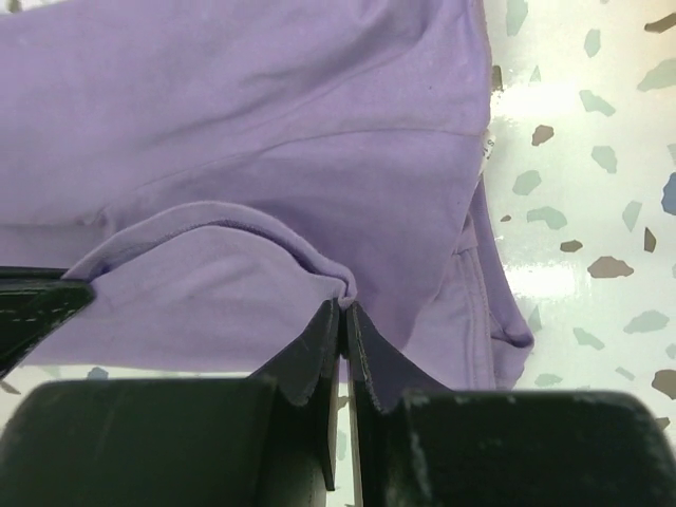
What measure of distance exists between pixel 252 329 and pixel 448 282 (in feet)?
0.37

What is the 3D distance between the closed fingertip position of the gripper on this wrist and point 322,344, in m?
0.05

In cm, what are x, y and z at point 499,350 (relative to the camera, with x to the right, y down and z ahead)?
(8.0, 4.7, 21.8)

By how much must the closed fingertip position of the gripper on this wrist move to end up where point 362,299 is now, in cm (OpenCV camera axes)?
(1.0, 0.3, 7.0)

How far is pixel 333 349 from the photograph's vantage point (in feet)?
0.33

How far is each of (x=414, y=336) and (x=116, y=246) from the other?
15.3 centimetres

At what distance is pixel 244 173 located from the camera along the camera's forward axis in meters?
0.22

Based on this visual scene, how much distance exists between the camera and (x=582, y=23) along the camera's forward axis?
186 millimetres

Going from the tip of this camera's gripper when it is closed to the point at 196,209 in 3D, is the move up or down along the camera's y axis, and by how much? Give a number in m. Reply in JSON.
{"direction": "up", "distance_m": 0.039}

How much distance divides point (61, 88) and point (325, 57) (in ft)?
0.51

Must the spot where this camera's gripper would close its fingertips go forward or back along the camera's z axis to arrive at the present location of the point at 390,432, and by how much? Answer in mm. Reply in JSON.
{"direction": "back", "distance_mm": 112}

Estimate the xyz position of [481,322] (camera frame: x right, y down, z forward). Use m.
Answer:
(0.069, 0.032, 0.212)

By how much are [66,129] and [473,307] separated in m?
0.25

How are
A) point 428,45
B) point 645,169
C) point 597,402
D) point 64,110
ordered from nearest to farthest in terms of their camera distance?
point 597,402, point 428,45, point 645,169, point 64,110

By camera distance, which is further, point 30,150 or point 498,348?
point 30,150

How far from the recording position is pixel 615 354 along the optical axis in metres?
0.22

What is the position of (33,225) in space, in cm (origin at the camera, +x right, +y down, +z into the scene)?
(-18.9, -2.1, 24.8)

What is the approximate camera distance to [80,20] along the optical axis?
20.9 centimetres

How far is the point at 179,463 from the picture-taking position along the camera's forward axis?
0.03 meters

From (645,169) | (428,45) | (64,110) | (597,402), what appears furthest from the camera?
(64,110)

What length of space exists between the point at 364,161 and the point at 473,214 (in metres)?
0.06

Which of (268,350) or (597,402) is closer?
(597,402)

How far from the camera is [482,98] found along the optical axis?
17.6 centimetres

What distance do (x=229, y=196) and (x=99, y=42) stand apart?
10.1cm

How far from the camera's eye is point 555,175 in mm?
204

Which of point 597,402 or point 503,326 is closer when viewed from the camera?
point 597,402

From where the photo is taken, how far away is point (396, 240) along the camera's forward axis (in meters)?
0.21
